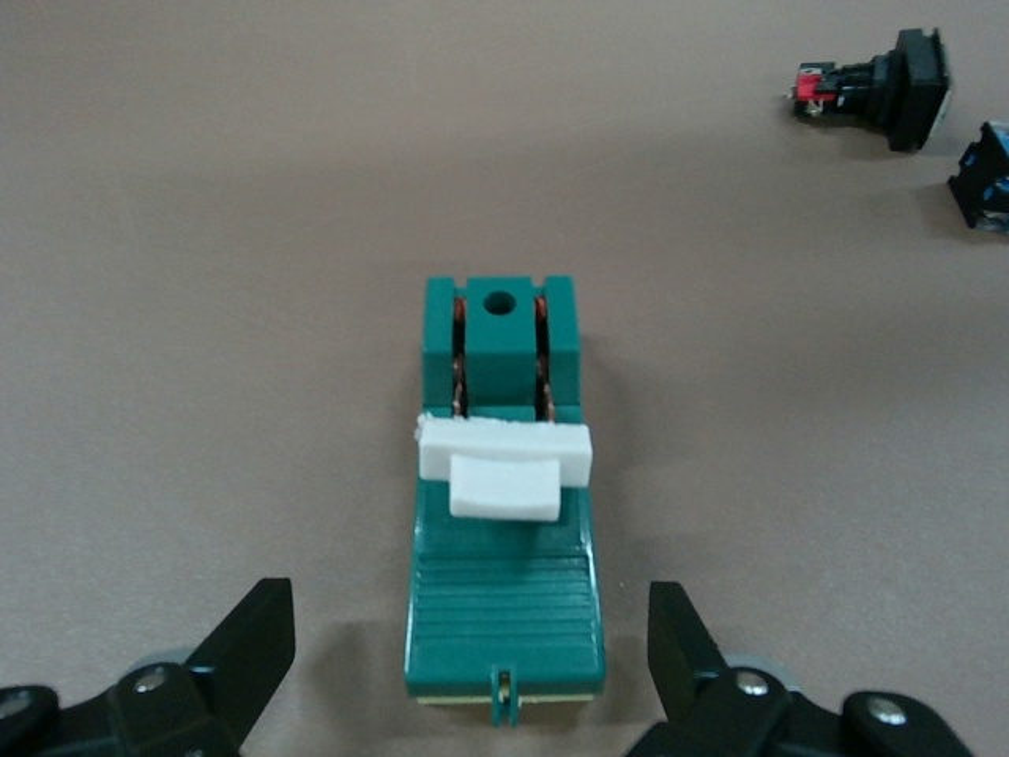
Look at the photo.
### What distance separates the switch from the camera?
That's 135 millimeters.

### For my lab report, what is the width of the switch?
Just about 42 millimeters.

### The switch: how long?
I make the switch about 108 millimeters.

